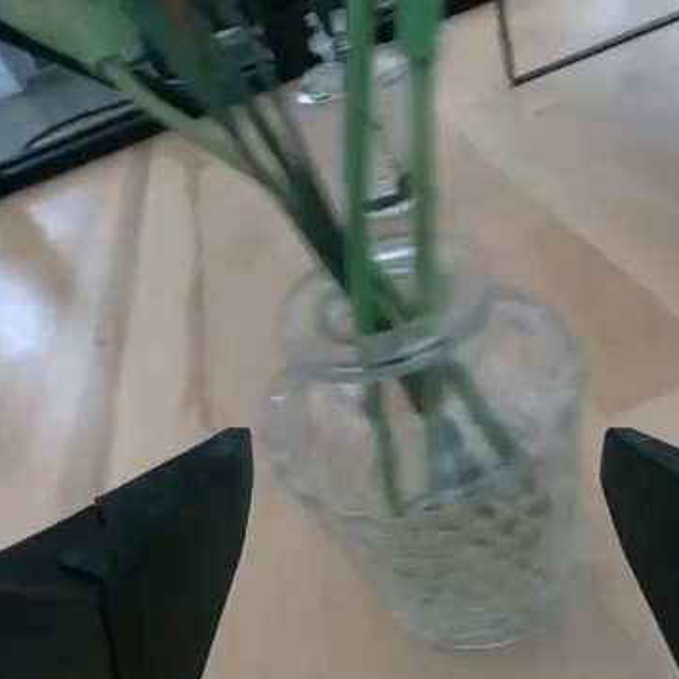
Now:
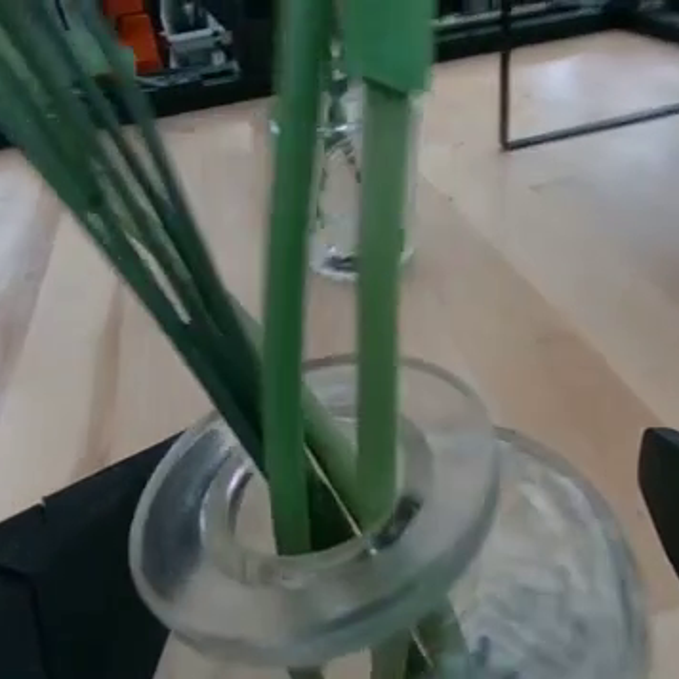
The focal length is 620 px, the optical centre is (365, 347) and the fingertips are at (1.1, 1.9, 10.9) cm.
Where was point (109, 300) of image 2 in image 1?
[193, 269]
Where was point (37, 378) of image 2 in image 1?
[146, 335]
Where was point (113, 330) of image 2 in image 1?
[198, 294]
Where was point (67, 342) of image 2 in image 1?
[165, 307]
